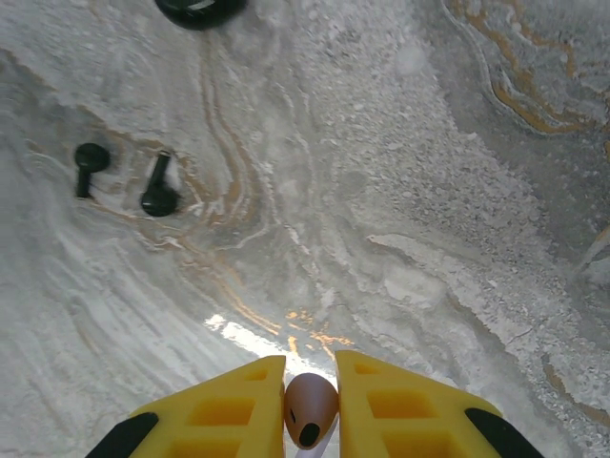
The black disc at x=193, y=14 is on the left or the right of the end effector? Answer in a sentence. With respect to the fingers, the black disc at x=193, y=14 is located on the left.
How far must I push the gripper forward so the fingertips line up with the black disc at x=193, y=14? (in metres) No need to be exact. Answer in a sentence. Moving straight along its axis, the tool tip reaches the level of the black disc at x=193, y=14 after 0.12 metres.
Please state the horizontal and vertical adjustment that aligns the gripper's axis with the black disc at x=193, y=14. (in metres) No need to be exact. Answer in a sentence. It's 0.05 metres to the left and 0.09 metres up in the gripper's frame.
